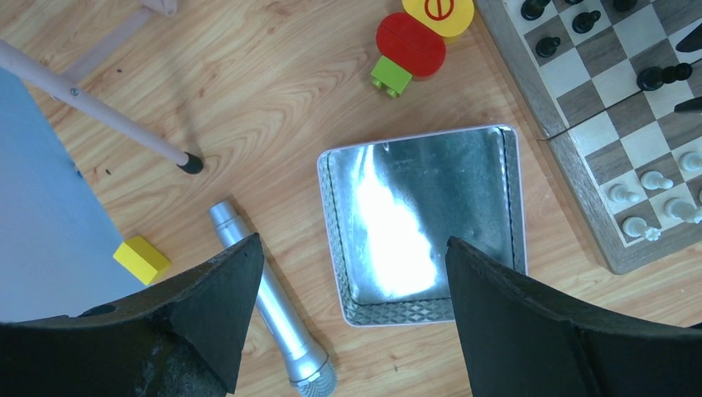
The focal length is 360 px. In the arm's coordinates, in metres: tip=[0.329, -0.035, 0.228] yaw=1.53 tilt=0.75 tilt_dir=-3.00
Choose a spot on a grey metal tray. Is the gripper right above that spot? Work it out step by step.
Grey metal tray: pixel (420, 189)
Where the gripper would land: (388, 186)
Offset right in the picture ≈ 0.032 m
Offset up in the picture ≈ -0.002 m
Picture right, in the arm's axes = (cos(yaw), sin(yaw)) = (cos(1.53), sin(1.53)) = (0.041, 0.999)
Picture up, in the arm's axes = (-sin(yaw), cos(yaw)) = (-0.999, 0.041)
Move = offset right × picture right + offset up × picture up = 0.032 × (0.041, 0.999) + (-0.002) × (-0.999, 0.041) = (0.003, 0.032) m
Target = tip + move = (0.329, -0.035) + (0.003, 0.032) = (0.332, -0.003) m
Length of the move = √(0.003² + 0.032²) = 0.032 m
Lined up (within 0.02 m)? 0.032 ≥ 0.02, so no
